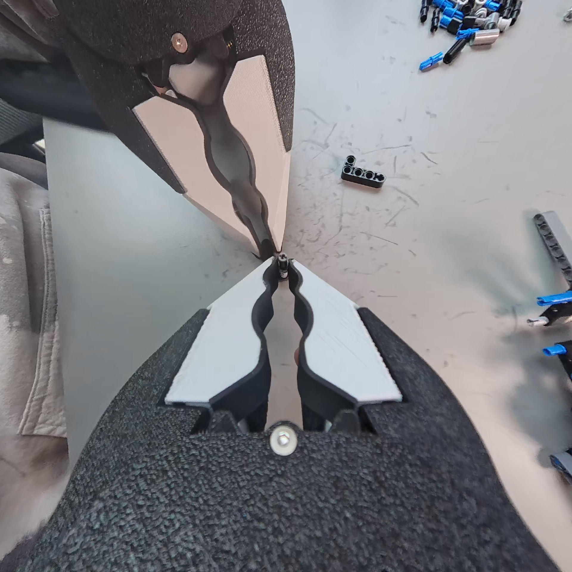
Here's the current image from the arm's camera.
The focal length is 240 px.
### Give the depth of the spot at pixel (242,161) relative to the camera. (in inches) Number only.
7.5

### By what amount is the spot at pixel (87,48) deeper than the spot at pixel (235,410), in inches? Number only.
1.1

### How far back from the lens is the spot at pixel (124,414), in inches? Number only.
2.4

